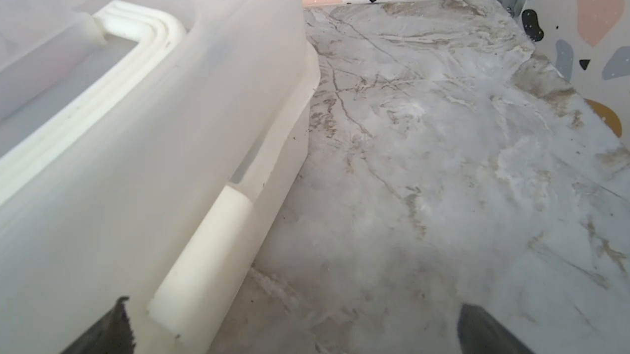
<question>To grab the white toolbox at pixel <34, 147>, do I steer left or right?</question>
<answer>Left.</answer>
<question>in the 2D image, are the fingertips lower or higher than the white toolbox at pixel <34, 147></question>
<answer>Lower.</answer>
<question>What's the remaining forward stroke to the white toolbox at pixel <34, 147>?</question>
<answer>2.7 centimetres.</answer>
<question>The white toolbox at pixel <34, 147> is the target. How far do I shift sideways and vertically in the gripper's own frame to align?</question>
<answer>Left: 8.2 centimetres, then up: 3.9 centimetres.</answer>
